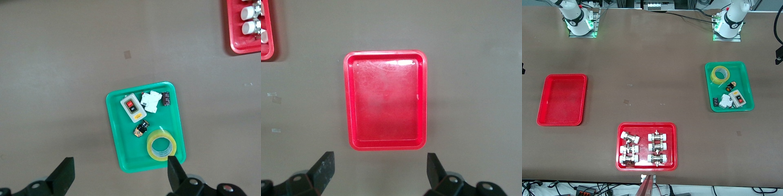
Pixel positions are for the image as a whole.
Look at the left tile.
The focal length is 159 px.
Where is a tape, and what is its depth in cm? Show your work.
Pixel: (151, 153)
Edges: (148, 153), (172, 137)
Span in the image = sqrt((172 - 148)^2 + (153 - 137)^2) = 29 px
True span ≈ 10.7 cm
Depth = focal length * true span / span in the image = 159 * 10.7 / 29 = 58.7 cm
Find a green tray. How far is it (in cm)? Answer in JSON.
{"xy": [122, 134], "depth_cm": 63.8}
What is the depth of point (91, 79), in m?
0.617
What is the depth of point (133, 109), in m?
0.575
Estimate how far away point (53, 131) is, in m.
0.648
